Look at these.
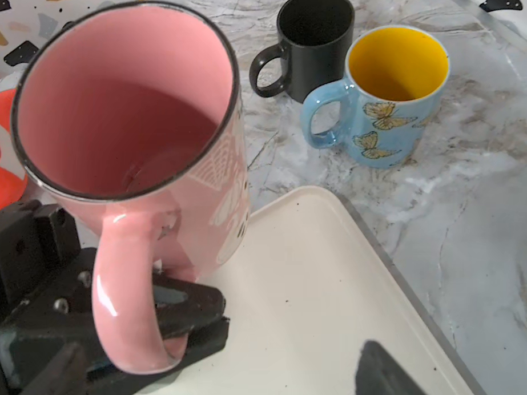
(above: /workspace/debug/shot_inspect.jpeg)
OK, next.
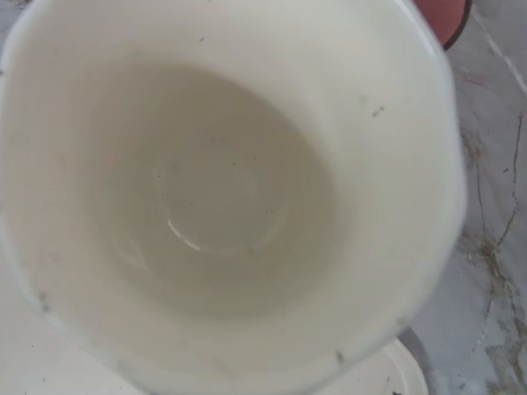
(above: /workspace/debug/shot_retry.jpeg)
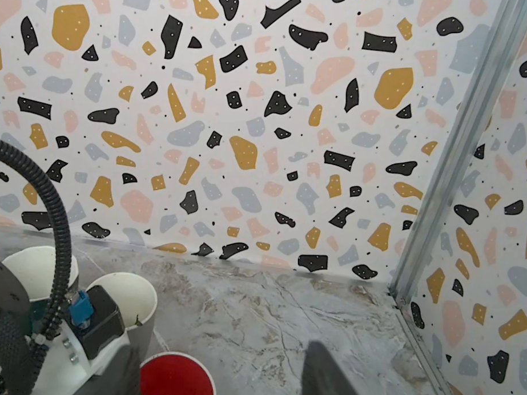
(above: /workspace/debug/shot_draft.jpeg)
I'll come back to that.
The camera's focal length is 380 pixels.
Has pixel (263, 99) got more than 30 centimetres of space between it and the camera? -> yep
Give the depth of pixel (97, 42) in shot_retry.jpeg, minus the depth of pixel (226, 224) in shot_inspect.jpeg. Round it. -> -10 centimetres
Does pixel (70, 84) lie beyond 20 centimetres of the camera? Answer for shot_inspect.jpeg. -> nope
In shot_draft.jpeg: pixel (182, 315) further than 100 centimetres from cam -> nope
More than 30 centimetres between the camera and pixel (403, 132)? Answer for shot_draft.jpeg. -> yep
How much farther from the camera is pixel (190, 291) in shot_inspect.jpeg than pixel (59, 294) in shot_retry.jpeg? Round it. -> 10 centimetres
